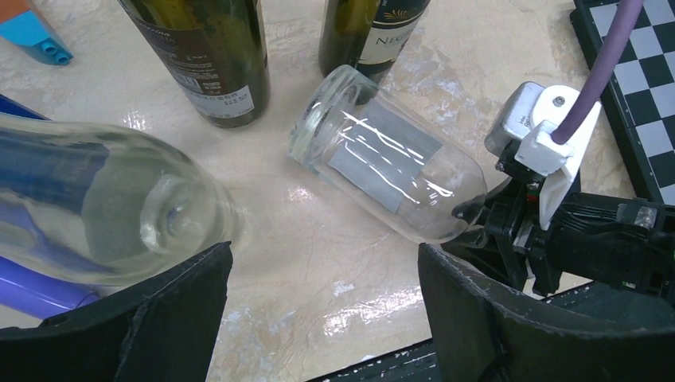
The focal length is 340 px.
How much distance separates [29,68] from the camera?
30.9cm

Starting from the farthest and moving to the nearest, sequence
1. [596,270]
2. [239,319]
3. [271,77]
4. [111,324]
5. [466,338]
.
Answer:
[271,77] → [239,319] → [596,270] → [466,338] → [111,324]

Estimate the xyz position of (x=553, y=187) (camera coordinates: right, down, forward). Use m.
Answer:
(0.118, -0.004, 0.189)

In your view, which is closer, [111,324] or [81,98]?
[111,324]

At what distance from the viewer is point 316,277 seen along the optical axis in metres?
0.319

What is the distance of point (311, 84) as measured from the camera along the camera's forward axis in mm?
346

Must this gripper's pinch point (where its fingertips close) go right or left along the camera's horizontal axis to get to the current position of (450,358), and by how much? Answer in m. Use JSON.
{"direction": "right", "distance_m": 0.042}

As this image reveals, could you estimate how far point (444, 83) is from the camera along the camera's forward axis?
0.368 meters

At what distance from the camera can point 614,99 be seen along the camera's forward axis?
0.373 metres

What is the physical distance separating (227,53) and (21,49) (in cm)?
23.3

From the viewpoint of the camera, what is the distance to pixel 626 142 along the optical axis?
1.227 feet

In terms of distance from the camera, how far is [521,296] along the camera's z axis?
9.0 centimetres

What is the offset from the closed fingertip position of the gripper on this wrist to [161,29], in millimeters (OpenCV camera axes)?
(-84, -108, 24)

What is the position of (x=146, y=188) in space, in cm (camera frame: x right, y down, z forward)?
(-9.6, -0.3, 16.6)

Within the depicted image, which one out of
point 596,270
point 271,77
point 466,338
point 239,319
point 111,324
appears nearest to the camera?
point 111,324

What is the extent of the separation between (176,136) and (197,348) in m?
0.257

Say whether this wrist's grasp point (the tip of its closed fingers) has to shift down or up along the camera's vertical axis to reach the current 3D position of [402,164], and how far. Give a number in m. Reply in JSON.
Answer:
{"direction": "up", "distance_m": 0.046}

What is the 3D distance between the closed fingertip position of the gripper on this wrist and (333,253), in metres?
0.180

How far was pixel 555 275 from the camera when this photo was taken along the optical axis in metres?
0.238

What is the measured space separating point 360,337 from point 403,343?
0.043 metres

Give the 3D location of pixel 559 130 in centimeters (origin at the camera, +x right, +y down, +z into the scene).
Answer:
(10.7, -3.2, 16.8)

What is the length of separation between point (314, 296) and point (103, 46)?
310 mm

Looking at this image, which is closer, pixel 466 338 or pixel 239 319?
pixel 466 338

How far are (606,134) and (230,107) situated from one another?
0.408m

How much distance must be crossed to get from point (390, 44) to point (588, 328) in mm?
234

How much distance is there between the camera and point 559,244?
0.219 meters

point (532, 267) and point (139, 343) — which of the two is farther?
point (532, 267)
